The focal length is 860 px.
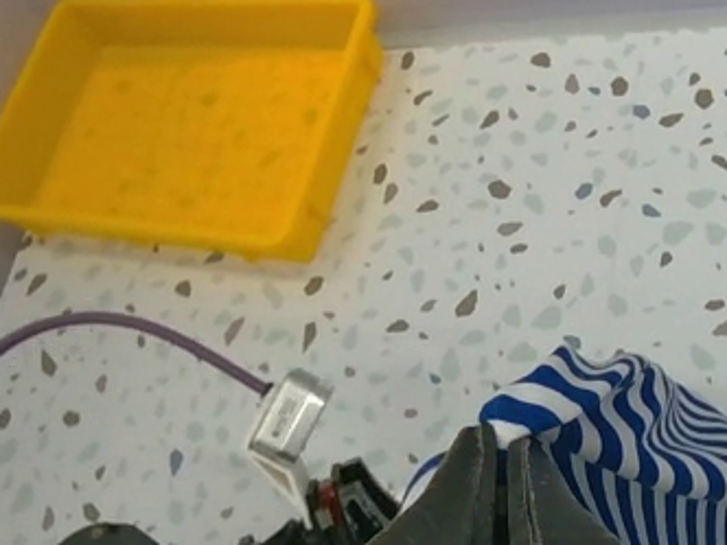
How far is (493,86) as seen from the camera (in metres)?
0.751

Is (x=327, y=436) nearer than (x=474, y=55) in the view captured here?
Yes

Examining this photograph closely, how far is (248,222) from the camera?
31.44 inches

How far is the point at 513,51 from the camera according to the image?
758 mm

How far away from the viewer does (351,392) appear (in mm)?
680

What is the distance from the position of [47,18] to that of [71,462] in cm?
48.0

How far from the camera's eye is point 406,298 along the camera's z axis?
0.695m

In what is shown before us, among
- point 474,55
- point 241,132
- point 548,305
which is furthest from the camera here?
point 241,132

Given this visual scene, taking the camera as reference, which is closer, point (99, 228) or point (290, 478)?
point (290, 478)

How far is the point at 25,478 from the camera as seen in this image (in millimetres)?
784

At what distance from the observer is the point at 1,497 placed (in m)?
0.788

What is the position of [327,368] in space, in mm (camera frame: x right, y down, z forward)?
(-27, 78, 700)

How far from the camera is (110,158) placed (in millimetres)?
912

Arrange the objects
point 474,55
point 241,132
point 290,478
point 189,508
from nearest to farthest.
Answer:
1. point 290,478
2. point 189,508
3. point 474,55
4. point 241,132

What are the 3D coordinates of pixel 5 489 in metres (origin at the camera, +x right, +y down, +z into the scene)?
(-0.306, 0.189, 0.789)

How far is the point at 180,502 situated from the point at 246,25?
0.443 metres

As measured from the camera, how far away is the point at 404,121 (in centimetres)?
77.6

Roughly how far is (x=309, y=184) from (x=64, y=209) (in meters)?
0.313

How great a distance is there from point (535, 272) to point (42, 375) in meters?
0.462

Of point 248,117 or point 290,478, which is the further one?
point 248,117

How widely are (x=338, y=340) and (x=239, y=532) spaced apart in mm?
167

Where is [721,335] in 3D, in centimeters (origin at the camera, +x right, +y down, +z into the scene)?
(24.8, 4.3, 57.0)

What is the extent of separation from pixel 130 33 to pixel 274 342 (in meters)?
0.401
